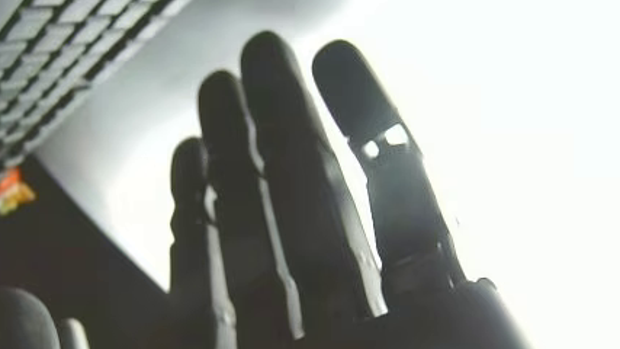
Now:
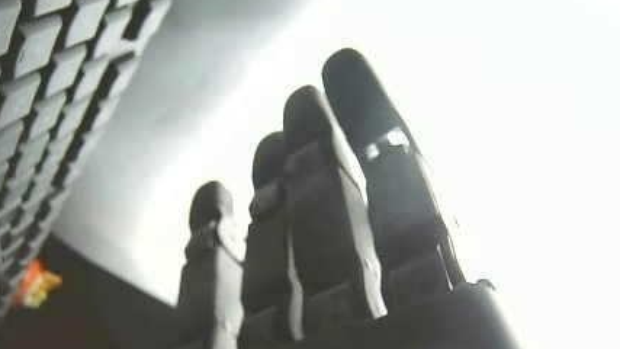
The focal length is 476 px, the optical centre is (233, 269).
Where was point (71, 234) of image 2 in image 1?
[53, 161]
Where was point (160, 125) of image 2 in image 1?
[171, 84]
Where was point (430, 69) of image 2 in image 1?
[413, 111]
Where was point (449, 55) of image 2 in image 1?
[431, 104]
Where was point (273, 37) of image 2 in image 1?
[293, 39]
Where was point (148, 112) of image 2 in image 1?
[165, 68]
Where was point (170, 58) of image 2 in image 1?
[200, 26]
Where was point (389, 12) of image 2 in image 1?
[394, 51]
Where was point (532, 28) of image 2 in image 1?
[502, 102]
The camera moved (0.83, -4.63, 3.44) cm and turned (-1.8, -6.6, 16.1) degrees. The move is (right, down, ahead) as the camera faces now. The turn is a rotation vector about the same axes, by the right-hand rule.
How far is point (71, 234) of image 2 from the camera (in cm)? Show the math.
Match in image 1: (53, 161)
Lens distortion: small
Corrected for the turn = (53, 161) rotated by (1.8, 6.6, -16.1) degrees = (88, 195)
Shift in y = 195 - 234 = -39 px
Pixels from centre = 195 - 269 = -74 px
Depth = (focal length · move down - pixels from centre · move ahead) / shift = (476 · (-4.63) - (-74) · 3.44) / (-39) = (-2203.88 - (-254.56)) / (-39) = -1949.32 / (-39) = 50.0 cm
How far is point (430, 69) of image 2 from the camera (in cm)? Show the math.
Match in image 1: (413, 111)
Lens distortion: small
Corrected for the turn = (413, 111) rotated by (1.8, 6.6, -16.1) degrees = (423, 32)
Shift in y = 32 - 69 = -37 px
Pixels from centre = 32 - 269 = -237 px
Depth = (focal length · move down - pixels from centre · move ahead) / shift = (476 · (-4.63) - (-237) · 3.44) / (-37) = (-2203.88 - (-815.28)) / (-37) = -1388.6 / (-37) = 37.5 cm
